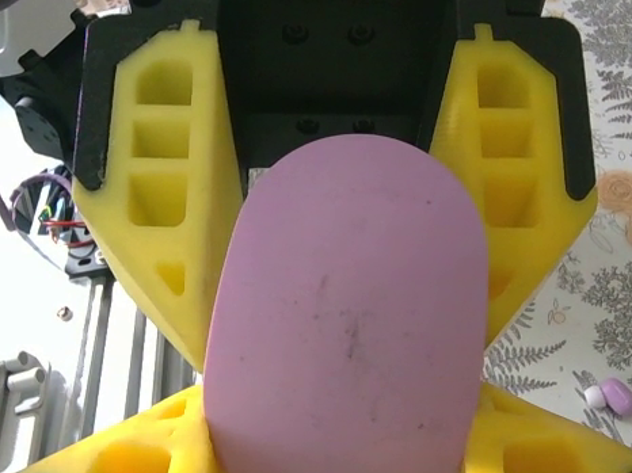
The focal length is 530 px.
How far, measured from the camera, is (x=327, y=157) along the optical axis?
85 mm

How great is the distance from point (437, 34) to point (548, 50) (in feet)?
0.095

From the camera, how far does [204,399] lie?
7.5cm

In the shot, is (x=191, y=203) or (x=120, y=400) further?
(x=120, y=400)

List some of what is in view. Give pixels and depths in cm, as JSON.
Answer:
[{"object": "mauve charging case", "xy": [353, 378], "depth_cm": 7.3}, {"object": "single wireless bluetooth earbud", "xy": [610, 397], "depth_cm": 29.0}]

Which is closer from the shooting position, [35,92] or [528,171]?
[528,171]

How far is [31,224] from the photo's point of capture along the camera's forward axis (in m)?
0.475

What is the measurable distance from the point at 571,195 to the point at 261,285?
59 mm

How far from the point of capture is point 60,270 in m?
0.432

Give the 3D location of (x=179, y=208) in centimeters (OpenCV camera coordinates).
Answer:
(-2.6, -0.5, 10.1)

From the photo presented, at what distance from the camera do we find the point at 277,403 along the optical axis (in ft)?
0.239

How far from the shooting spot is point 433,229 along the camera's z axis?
0.079 metres

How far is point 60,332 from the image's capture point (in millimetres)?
396

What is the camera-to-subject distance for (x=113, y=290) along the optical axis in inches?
16.32

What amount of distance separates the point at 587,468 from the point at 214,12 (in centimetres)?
9.9

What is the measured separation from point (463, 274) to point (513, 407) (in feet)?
0.075

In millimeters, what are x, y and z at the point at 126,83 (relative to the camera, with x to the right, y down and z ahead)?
(-36, -29, 100)
